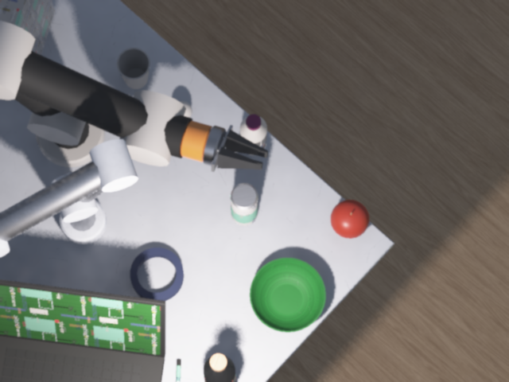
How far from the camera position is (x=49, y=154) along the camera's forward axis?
3408 millimetres

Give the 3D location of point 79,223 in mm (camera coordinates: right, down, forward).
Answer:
(-337, 62, 3305)

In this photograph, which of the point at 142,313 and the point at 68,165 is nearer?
the point at 142,313

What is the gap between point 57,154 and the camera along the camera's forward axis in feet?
11.182

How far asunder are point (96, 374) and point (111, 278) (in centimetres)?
19.3

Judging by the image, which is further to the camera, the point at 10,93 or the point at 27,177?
the point at 27,177

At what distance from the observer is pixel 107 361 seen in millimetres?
3322

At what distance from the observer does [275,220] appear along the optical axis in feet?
11.191

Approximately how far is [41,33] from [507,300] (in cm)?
149.7

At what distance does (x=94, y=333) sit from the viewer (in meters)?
3.278

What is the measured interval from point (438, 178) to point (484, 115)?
0.210 meters

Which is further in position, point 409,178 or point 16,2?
point 409,178

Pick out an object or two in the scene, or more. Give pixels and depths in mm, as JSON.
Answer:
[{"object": "can", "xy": [244, 204], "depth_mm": 3281}, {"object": "bottle", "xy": [254, 130], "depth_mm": 3320}]

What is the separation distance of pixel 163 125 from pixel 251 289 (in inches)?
14.53

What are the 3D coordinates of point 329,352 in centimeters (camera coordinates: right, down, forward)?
(18.7, 40.3, 429.0)

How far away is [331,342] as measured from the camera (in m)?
4.297

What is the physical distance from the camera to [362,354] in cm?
428.9

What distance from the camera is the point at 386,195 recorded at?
4.398 meters
